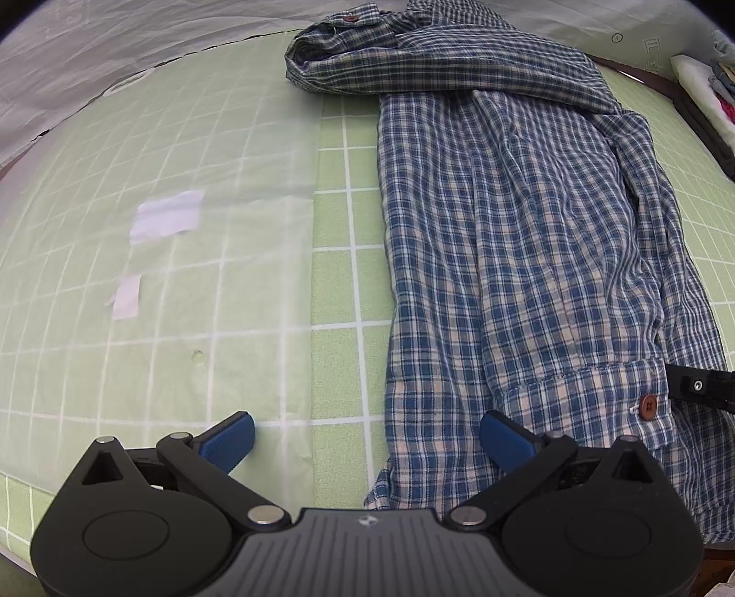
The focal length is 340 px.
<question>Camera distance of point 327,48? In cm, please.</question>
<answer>20.8 cm.</answer>
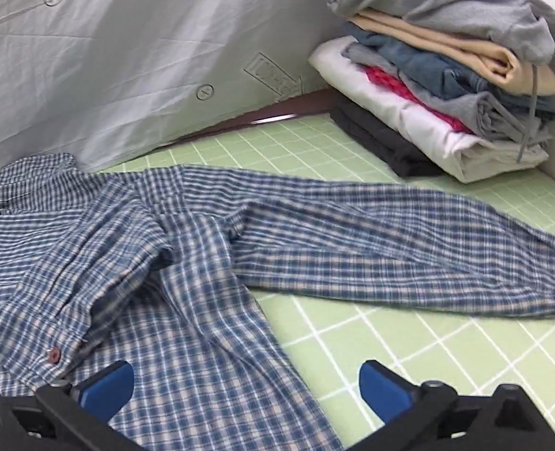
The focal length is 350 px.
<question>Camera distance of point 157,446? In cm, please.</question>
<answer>15.9 cm.</answer>
